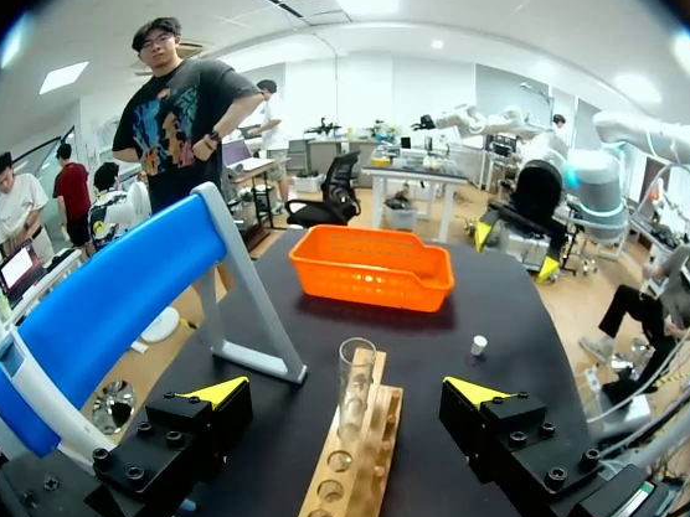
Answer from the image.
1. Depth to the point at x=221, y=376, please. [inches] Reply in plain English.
The range from the camera to the point at x=221, y=376 is 13.4 inches.
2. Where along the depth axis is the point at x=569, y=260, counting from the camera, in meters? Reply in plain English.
In camera coordinates, the point at x=569, y=260 has a depth of 2.088 meters.
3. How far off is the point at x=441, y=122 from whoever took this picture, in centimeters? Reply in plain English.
The depth of the point at x=441, y=122 is 147.1 centimeters.
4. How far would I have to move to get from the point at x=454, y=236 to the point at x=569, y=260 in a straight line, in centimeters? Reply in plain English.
The point at x=454, y=236 and the point at x=569, y=260 sit about 138.2 centimeters from each other.
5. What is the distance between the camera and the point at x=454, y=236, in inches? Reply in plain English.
The camera sees the point at x=454, y=236 at a depth of 100.4 inches.
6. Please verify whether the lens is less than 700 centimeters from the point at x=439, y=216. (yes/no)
Yes
